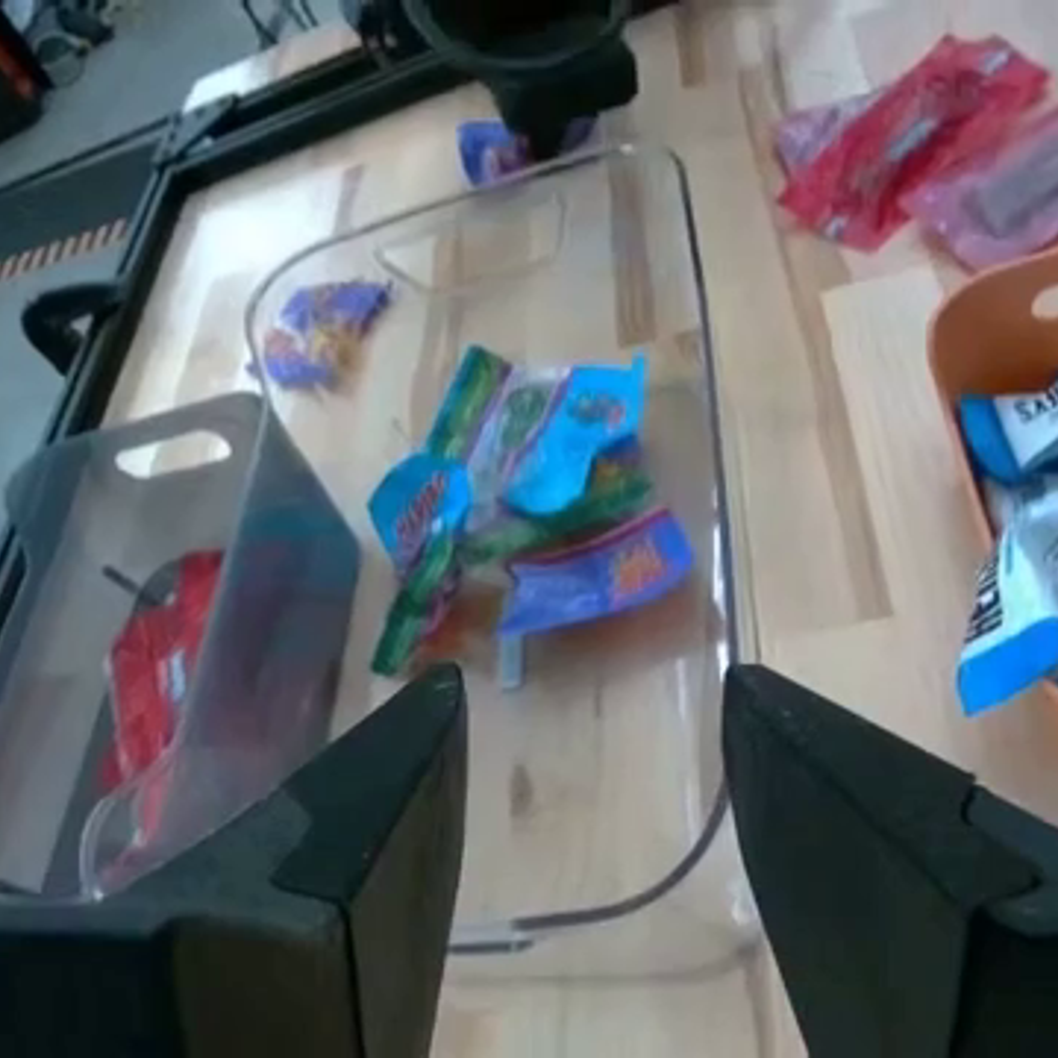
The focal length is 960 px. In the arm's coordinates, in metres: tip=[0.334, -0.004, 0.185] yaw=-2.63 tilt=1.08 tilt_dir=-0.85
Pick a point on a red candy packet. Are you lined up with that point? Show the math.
Red candy packet: at (1035, 180)
Going straight down, the gripper lands at: (827, 1045)
Error right in the image ≈ 0.145 m
Error up in the image ≈ 0.290 m
Image right, in the arm's axes = (cos(yaw), sin(yaw)) = (cos(-2.63), sin(-2.63)) = (-0.872, -0.490)
Image up, in the arm's axes = (-sin(yaw), cos(yaw)) = (0.490, -0.872)
Move = error right * image right + error up * image up = 0.145 * (-0.872, -0.490) + 0.290 * (0.490, -0.872) = (0.016, -0.324) m
New position = tip + move = (0.334, -0.004) + (0.016, -0.324) = (0.350, -0.328) m
Length of the move = sqrt(0.016^2 + (-0.324)^2) = 0.324 m
Lined up (within 0.02 m)? 0.324 >= 0.02, so no
